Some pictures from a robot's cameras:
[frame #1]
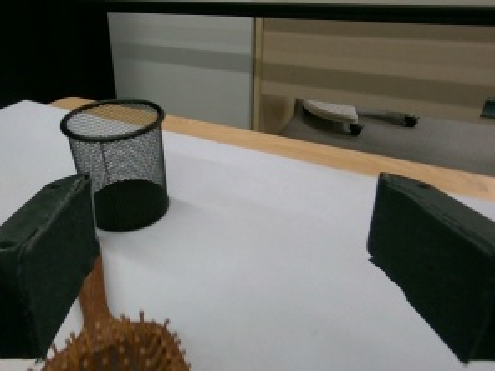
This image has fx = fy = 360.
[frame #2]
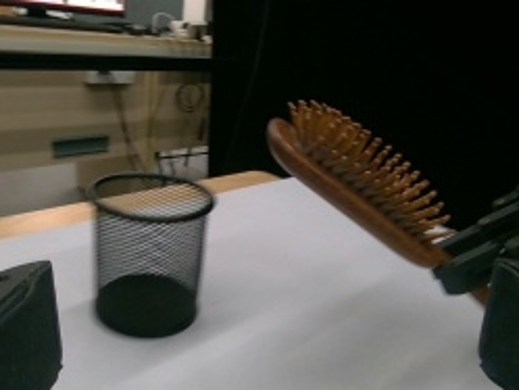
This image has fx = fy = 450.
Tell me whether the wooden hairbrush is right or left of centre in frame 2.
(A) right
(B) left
A
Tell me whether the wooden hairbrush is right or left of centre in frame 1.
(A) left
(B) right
A
